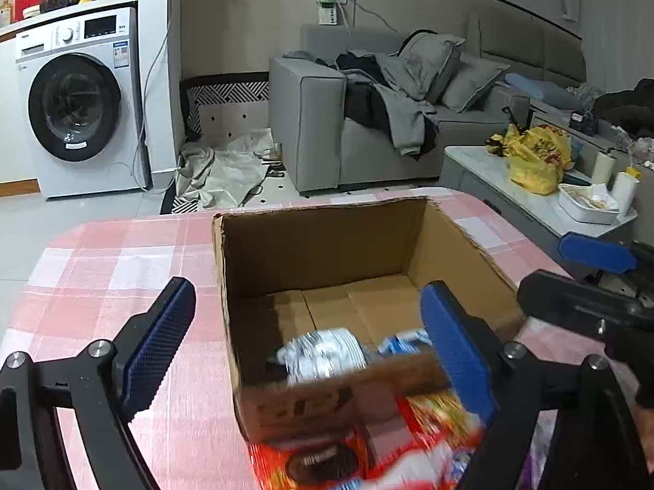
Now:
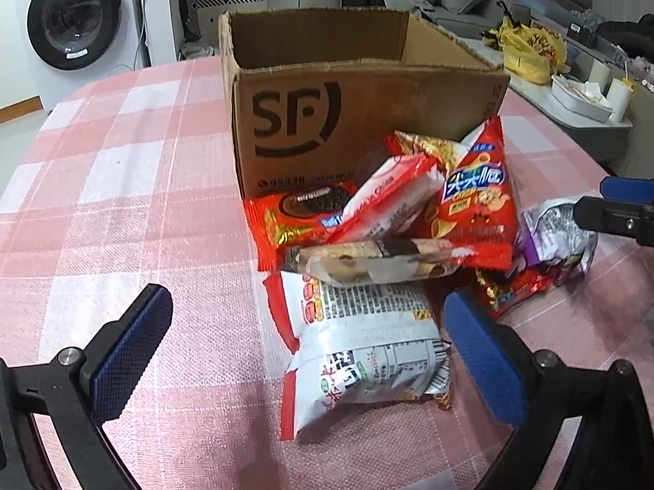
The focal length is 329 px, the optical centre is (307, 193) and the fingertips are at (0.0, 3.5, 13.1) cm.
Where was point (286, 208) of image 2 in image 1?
[293, 472]
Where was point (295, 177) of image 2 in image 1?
[301, 432]
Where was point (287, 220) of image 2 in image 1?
[295, 486]
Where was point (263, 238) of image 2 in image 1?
out of view
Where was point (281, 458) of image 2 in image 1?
out of view
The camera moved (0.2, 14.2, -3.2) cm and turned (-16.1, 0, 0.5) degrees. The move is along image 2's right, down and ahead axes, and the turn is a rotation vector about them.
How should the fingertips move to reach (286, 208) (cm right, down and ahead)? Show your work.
Same point in image 1: (293, 472)
Lens distortion: too large to triangulate
Depth ≈ 29.4 cm
Right of the camera = (x - centre x) · depth / focal length = (286 - 307) · 29.4 / 329 = -1.9 cm
Down from the camera = (y - centre y) · depth / focal length = (208 - 193) · 29.4 / 329 = 1.3 cm
From the fingertips = (right, down, depth) - fingertips = (-1.9, 1.3, 29.4) - (0.0, 3.5, 13.1) = (-1.9, -2.2, 16.3) cm
Would the fingertips close on that exact spot? no
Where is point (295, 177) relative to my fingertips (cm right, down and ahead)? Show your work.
Same point in image 1: (301, 432)
Lens distortion: too large to triangulate
Depth ≈ 32.1 cm
Right of the camera = (x - centre x) · depth / focal length = (295 - 307) · 32.1 / 329 = -1.2 cm
Down from the camera = (y - centre y) · depth / focal length = (177 - 193) · 32.1 / 329 = -1.6 cm
From the fingertips = (right, down, depth) - fingertips = (-1.2, -1.6, 32.1) - (0.0, 3.5, 13.1) = (-1.2, -5.1, 19.0) cm
Would the fingertips close on that exact spot? no
